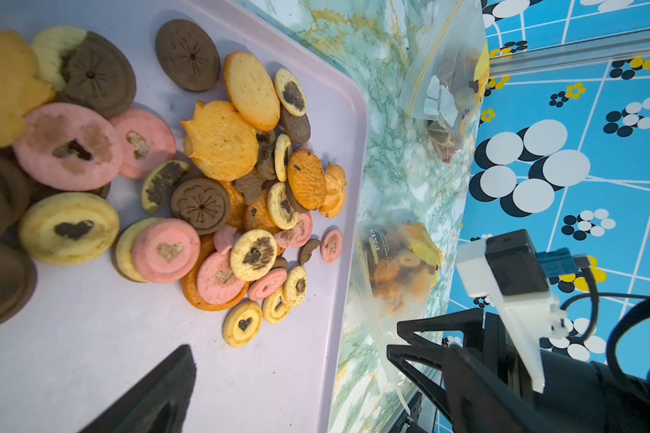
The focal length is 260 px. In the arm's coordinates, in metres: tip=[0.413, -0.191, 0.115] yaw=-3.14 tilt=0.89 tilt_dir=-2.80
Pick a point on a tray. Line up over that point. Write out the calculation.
Tray: at (29, 378)
Where the gripper would land: (206, 288)
Offset right in the picture ≈ -0.071 m
Offset up in the picture ≈ -0.019 m
Picture right, in the arm's axes = (cos(yaw), sin(yaw)) = (cos(-3.14), sin(-3.14)) = (-1.000, -0.002)
Picture up, in the arm's axes = (-sin(yaw), cos(yaw)) = (0.002, -1.000)
Move = offset right * picture right + offset up * picture up = -0.071 * (-1.000, -0.002) + (-0.019) * (0.002, -1.000) = (0.071, 0.019) m
New position = tip + move = (0.413, -0.191) + (0.071, 0.019) = (0.484, -0.172) m
Length of the move = sqrt(0.071^2 + 0.019^2) = 0.073 m
Already lined up (within 0.02 m)? 0.073 >= 0.02, so no
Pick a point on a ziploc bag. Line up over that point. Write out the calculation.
Ziploc bag: at (442, 93)
Where the gripper would land: (206, 288)
Offset right in the picture ≈ 0.344 m
Offset up in the picture ≈ 0.148 m
Picture right, in the arm's axes = (cos(yaw), sin(yaw)) = (cos(-3.14), sin(-3.14)) = (-1.000, -0.002)
Picture up, in the arm's axes = (-sin(yaw), cos(yaw)) = (0.002, -1.000)
Move = offset right * picture right + offset up * picture up = 0.344 * (-1.000, -0.002) + 0.148 * (0.002, -1.000) = (-0.344, -0.149) m
New position = tip + move = (0.413, -0.191) + (-0.344, -0.149) = (0.069, -0.340) m
Length of the move = sqrt((-0.344)^2 + (-0.149)^2) = 0.375 m
Already lined up (within 0.02 m)? 0.375 >= 0.02, so no
